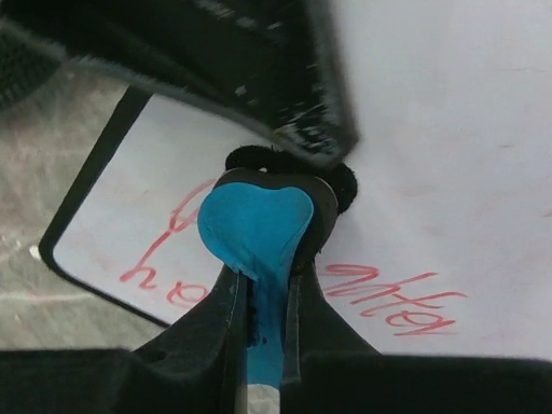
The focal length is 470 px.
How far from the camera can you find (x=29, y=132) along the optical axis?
9.88 inches

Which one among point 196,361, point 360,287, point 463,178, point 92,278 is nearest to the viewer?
point 196,361

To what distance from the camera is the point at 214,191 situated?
123 millimetres

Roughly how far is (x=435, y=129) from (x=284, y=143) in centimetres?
3.7

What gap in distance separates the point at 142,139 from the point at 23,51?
153mm

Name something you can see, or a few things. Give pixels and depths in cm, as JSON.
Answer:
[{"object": "blue-and-black eraser", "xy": [259, 224], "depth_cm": 12.1}]

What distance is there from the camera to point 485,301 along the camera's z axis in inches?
6.37

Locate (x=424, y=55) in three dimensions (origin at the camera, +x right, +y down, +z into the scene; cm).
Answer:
(3.2, -3.3, 10.1)

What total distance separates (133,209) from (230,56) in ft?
0.258

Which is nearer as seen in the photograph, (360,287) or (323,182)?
(323,182)

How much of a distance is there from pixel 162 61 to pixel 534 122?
0.087 m

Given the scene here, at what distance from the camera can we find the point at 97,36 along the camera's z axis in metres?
0.097

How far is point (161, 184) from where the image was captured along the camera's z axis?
149 mm

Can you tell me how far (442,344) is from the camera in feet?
0.607

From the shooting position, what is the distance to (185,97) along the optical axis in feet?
0.351

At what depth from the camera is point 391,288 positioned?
0.539ft

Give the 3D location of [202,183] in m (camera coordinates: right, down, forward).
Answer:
(-0.023, -0.007, 0.145)

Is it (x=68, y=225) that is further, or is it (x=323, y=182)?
(x=68, y=225)
